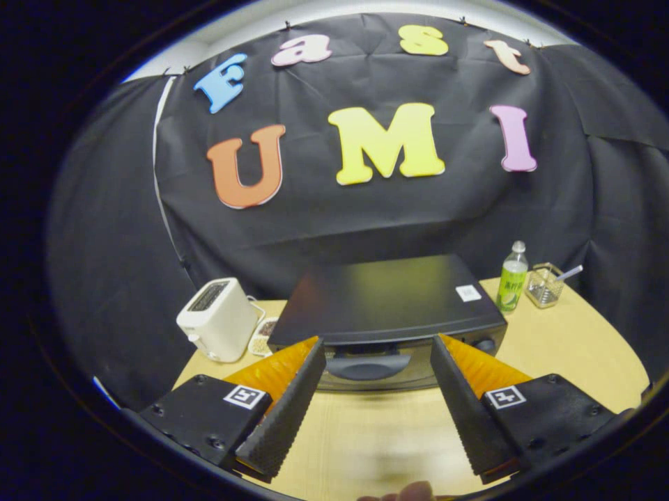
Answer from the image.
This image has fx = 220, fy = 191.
Input: How far do you reckon the point at (320, 202) is from the point at (277, 104) (inches)?
Output: 17.6 inches
Input: The point at (334, 142) is how far from the camera (inches)?
Output: 24.4 inches
Input: Depth reading at the point at (260, 276) (inches)?
Output: 30.3 inches
Input: What distance separates the point at (277, 104) from the camera (inches)?
Output: 23.0 inches
Input: For the point at (449, 335) and the point at (456, 355), whose distance to the camera is larger?
Output: the point at (449, 335)
Input: Of the point at (548, 348) and the point at (320, 202), which is a longer way from the camera?
Output: the point at (320, 202)
